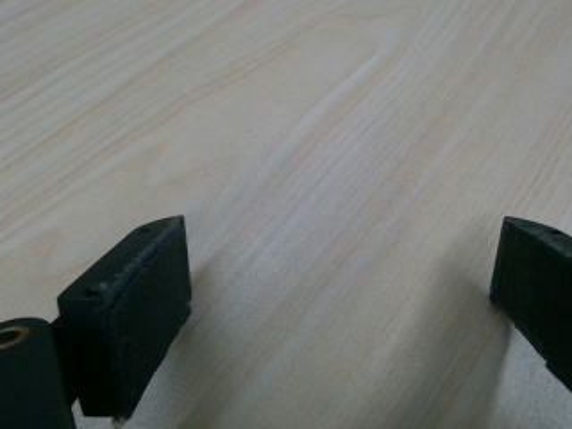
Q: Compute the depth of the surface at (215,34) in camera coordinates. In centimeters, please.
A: The depth of the surface at (215,34) is 15.3 cm.
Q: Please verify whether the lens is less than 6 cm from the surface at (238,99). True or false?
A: False.
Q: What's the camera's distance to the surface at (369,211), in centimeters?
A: The z-distance from the camera to the surface at (369,211) is 11.4 cm.
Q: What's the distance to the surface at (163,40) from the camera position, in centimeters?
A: Measured from the camera, the surface at (163,40) is 15.3 cm away.
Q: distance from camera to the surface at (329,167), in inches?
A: In this image, the depth of the surface at (329,167) is roughly 4.8 in.
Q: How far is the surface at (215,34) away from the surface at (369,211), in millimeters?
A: The direct distance between the surface at (215,34) and the surface at (369,211) works out to 96 mm.
